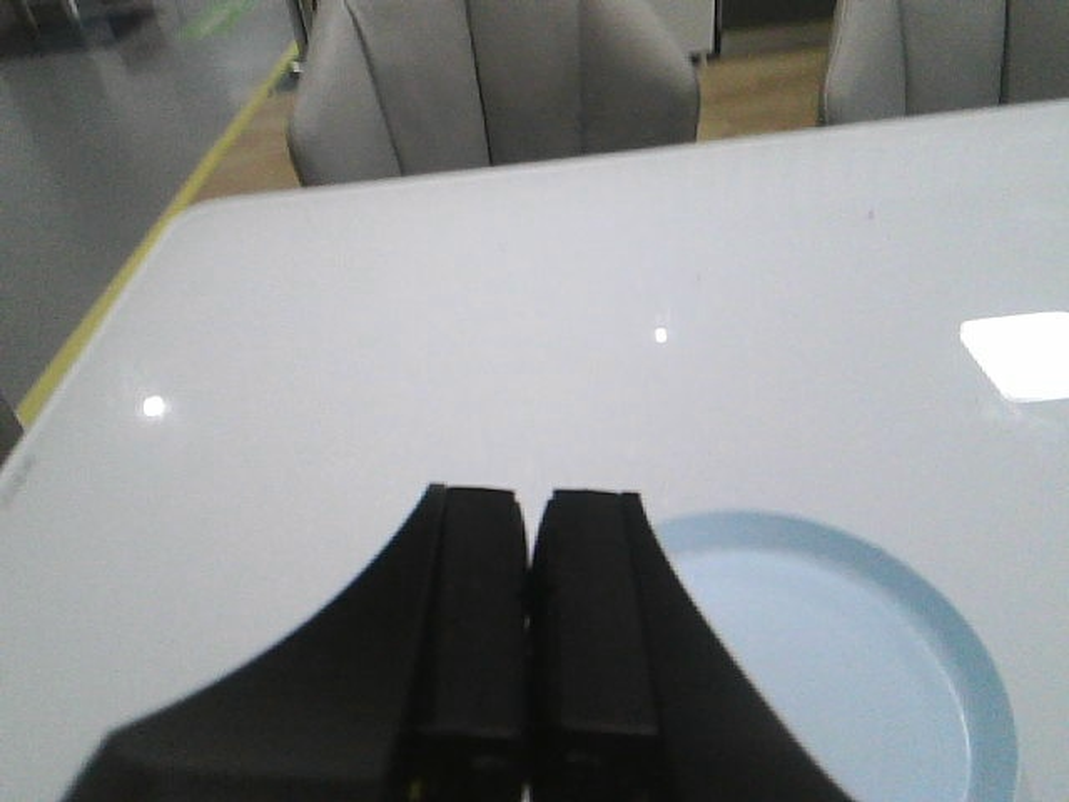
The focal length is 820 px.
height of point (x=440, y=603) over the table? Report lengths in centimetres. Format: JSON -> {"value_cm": 26.1}
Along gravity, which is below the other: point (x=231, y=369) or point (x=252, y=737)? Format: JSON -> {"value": "point (x=231, y=369)"}
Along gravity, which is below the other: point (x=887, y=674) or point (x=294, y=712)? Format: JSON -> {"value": "point (x=887, y=674)"}
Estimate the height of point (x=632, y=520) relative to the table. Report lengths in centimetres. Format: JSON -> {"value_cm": 25.1}
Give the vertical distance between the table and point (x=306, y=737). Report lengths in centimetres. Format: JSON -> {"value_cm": 27.3}
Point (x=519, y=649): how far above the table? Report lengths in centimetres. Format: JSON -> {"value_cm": 26.0}
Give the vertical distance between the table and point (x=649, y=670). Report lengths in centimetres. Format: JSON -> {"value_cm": 26.0}
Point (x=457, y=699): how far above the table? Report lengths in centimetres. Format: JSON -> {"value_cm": 26.4}
